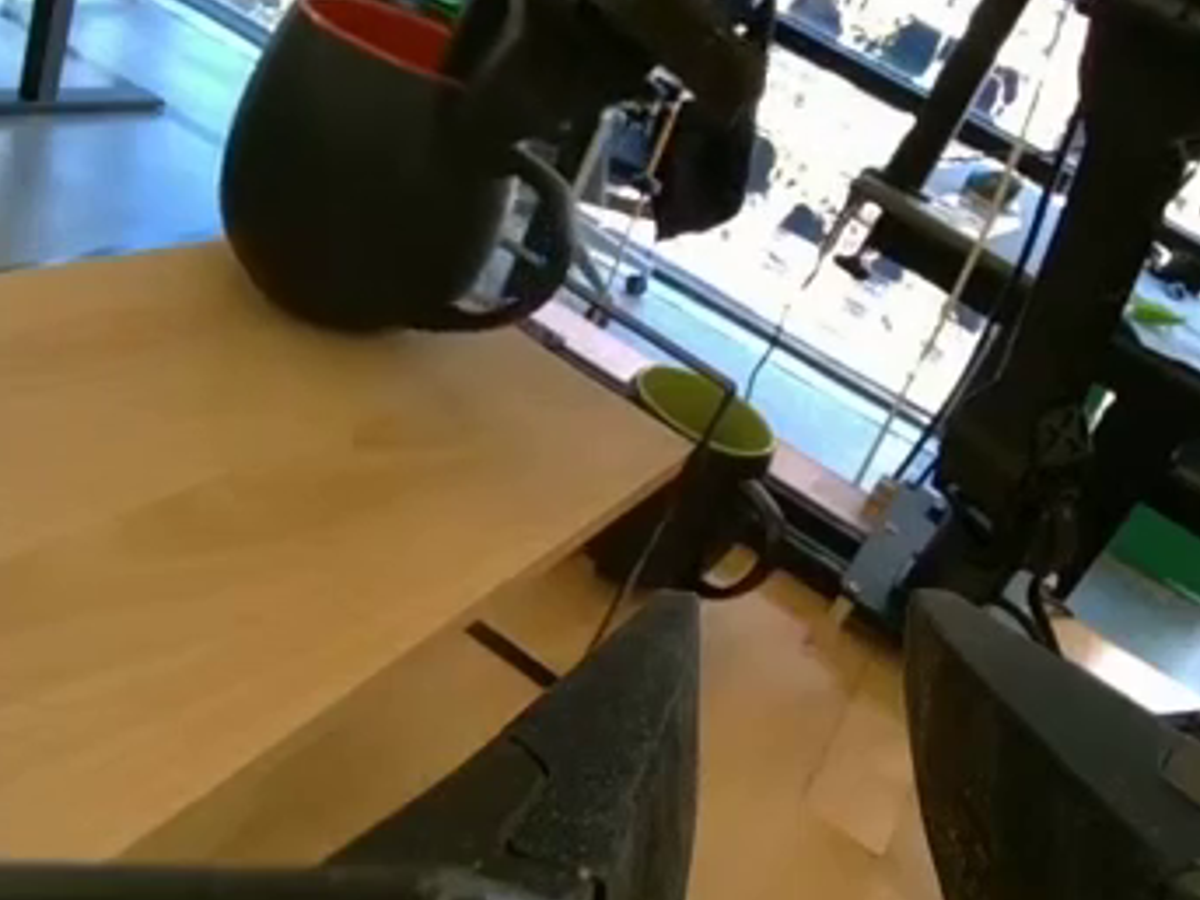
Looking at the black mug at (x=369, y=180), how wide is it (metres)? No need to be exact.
I'd say 0.12 metres.
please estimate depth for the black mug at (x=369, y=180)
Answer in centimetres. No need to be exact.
It's 39 centimetres away.
